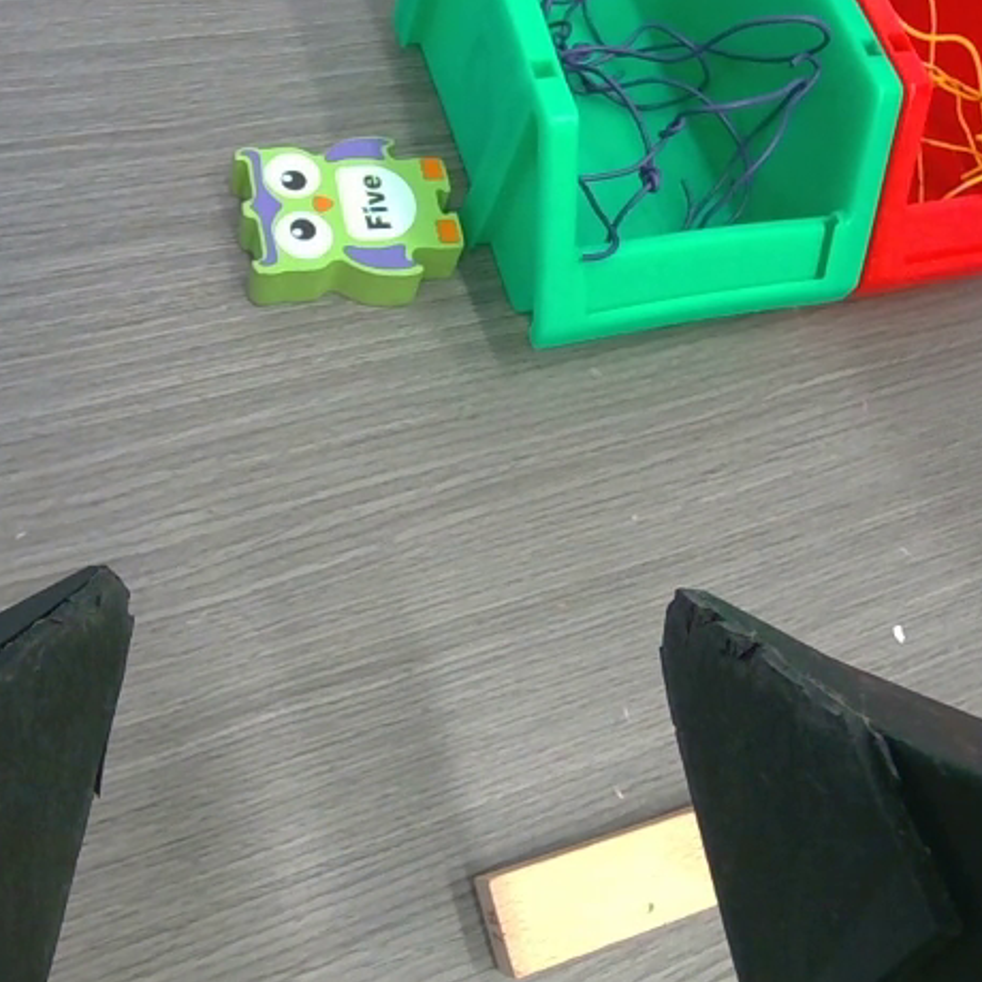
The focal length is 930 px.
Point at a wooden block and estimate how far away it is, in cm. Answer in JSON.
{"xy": [596, 893], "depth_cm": 23.8}
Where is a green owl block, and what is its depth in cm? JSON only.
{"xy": [353, 231], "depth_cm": 29.1}
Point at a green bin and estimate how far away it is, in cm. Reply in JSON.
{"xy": [780, 259], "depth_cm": 29.6}
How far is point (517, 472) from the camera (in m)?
0.293
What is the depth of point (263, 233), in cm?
28.4
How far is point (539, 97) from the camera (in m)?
0.246
